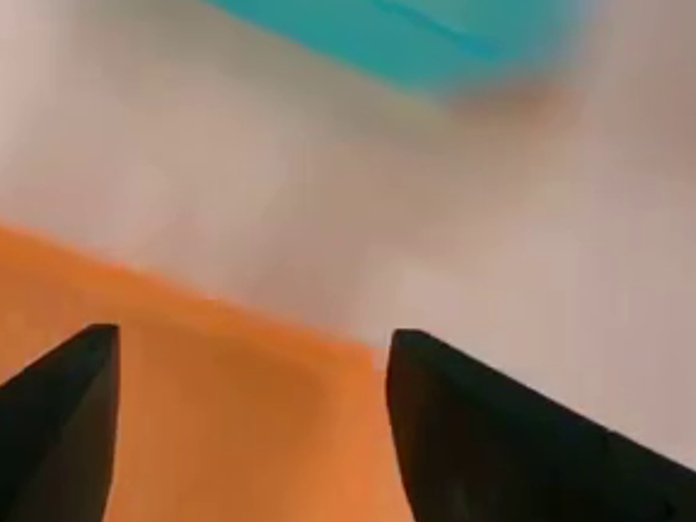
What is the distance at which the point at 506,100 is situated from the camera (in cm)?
30.7

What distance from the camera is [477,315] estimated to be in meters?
0.297

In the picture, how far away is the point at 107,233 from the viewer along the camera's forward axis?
25.9 centimetres

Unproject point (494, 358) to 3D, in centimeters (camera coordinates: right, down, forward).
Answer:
(5.0, 3.5, 29.8)

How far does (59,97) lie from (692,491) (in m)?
0.238

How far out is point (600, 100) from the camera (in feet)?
1.044

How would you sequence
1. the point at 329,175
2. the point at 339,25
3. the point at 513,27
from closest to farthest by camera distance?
the point at 339,25 < the point at 329,175 < the point at 513,27

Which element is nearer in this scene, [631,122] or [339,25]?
[339,25]

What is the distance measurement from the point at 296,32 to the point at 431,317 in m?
0.112

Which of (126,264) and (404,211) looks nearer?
(126,264)

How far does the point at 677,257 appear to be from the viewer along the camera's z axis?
1.058 feet

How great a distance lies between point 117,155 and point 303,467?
4.93 inches

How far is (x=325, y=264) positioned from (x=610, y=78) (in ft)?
0.438

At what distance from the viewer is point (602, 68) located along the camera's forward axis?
319mm

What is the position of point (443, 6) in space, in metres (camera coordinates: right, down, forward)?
(0.034, -0.095, 0.299)

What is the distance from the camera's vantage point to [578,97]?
31.6cm

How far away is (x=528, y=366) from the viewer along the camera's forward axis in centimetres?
30.2

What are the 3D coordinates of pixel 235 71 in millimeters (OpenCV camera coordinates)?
(-40, -68, 276)

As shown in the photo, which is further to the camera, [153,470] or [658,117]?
[658,117]

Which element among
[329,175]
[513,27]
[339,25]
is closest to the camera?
[339,25]

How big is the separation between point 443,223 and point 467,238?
1.0 centimetres

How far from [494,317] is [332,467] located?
0.261 ft

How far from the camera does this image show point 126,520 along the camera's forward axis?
0.254m
